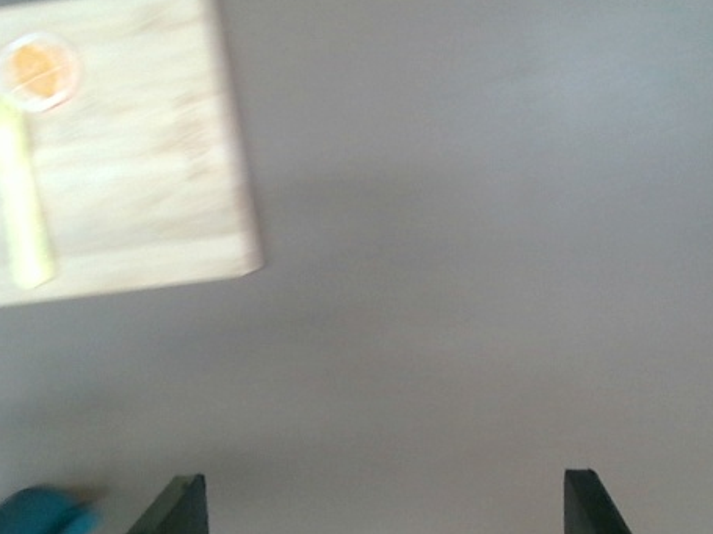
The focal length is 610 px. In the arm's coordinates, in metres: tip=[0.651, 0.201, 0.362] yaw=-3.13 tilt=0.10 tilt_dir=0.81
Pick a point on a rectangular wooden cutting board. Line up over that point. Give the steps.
Rectangular wooden cutting board: at (138, 173)
Going straight down, the gripper lands at: (439, 252)
Offset right in the image: about -0.251 m
Offset up in the image: about 0.070 m
Image right, in the arm's axes = (cos(yaw), sin(yaw)) = (cos(-3.13), sin(-3.13)) = (-1.000, -0.012)
Image up, in the arm's axes = (-sin(yaw), cos(yaw)) = (0.012, -1.000)
Move = offset right * image right + offset up * image up = -0.251 * (-1.000, -0.012) + 0.070 * (0.012, -1.000) = (0.252, -0.067) m
Target = tip + move = (0.651, 0.201) + (0.252, -0.067) = (0.903, 0.134) m
Distance to move = sqrt(0.252^2 + (-0.067)^2) = 0.261 m
Lined up already (within 0.02 m)? 0.261 >= 0.02, so no
